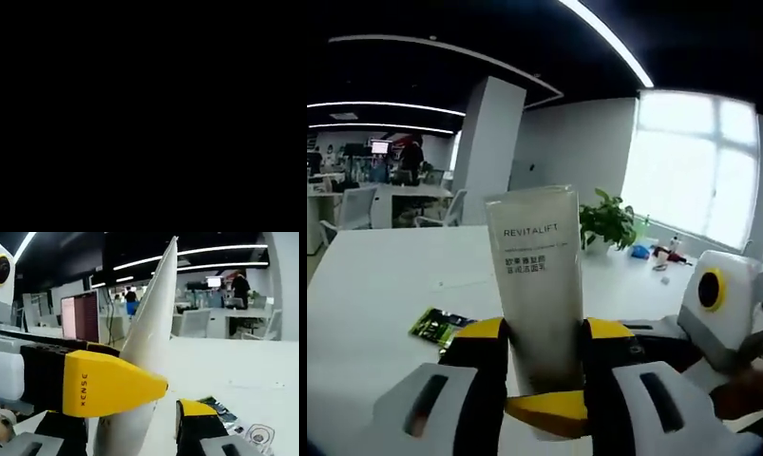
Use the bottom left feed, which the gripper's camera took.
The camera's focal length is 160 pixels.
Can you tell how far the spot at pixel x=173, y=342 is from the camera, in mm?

That's 1128mm.

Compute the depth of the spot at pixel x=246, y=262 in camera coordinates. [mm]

4339mm from the camera.

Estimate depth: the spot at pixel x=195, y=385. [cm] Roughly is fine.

The camera is 56cm from the spot at pixel x=195, y=385.

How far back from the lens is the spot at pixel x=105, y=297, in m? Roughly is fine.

Somewhere near 5.32m.

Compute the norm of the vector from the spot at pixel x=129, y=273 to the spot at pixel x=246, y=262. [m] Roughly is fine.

Somewhere around 4.36m.

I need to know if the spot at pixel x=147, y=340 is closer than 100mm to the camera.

yep

